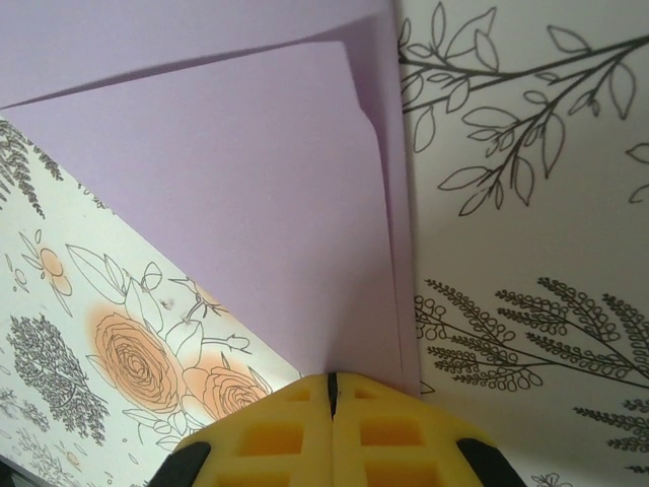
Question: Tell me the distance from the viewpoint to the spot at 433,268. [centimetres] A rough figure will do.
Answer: Roughly 7 centimetres.

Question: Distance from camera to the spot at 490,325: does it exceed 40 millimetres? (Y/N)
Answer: Y.

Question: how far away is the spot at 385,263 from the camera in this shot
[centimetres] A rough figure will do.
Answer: Somewhere near 8 centimetres.

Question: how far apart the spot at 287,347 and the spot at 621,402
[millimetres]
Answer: The distance is about 67 millimetres.

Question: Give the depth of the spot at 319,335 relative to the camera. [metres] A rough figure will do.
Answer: 0.09 metres from the camera.

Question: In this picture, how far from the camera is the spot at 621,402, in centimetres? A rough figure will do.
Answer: 7 centimetres or so.

